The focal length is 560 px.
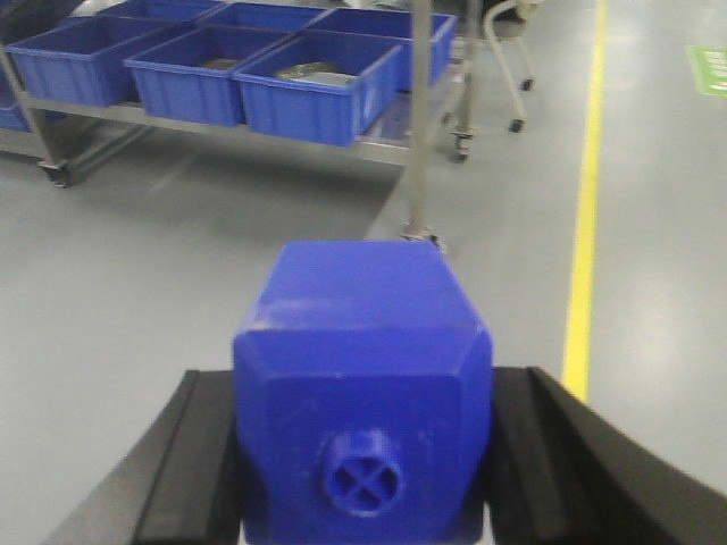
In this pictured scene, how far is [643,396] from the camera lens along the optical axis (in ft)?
4.263

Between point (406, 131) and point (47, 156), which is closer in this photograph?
point (406, 131)

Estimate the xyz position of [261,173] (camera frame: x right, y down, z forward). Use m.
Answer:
(-0.399, -0.313, 2.187)

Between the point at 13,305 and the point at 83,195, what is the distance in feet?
1.959

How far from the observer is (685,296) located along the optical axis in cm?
155.7

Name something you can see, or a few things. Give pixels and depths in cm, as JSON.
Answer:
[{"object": "shelf", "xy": [422, 114], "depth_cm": 147.3}]

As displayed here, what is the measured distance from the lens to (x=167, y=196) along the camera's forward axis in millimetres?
2070

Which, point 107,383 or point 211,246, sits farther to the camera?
point 211,246

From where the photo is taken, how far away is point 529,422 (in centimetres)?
9.8

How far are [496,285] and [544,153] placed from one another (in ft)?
2.770

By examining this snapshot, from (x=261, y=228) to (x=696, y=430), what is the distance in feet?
4.382

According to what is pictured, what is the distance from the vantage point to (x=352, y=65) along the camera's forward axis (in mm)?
1840

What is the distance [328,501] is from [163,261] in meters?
1.786

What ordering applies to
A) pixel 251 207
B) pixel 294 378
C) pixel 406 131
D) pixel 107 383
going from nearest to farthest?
pixel 294 378
pixel 107 383
pixel 406 131
pixel 251 207

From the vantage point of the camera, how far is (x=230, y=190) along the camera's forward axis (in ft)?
6.879

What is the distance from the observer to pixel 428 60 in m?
1.406

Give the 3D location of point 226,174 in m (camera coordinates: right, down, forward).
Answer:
(-0.536, -0.309, 2.189)

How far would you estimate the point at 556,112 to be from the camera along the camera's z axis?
2.511 meters
